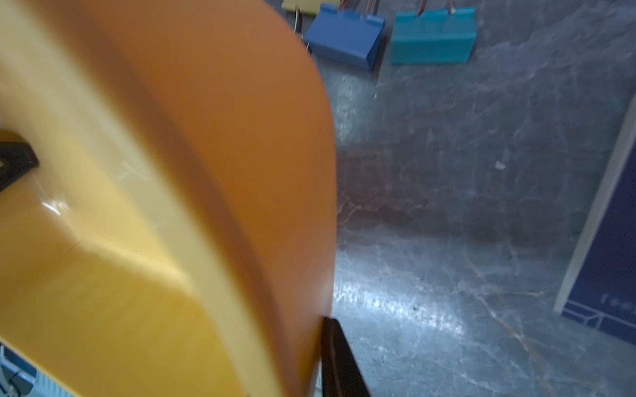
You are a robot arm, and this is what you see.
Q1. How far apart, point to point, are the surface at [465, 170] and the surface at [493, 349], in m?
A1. Around 0.113 m, point to point.

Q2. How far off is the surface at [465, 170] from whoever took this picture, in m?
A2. 0.189 m or so.

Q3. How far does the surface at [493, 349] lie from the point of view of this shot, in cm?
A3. It's roughly 18.9 cm from the lens.

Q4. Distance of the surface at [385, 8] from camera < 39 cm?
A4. yes

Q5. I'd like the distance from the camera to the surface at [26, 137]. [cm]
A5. The camera is 15.5 cm from the surface at [26, 137].

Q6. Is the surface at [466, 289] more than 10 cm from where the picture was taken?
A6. yes

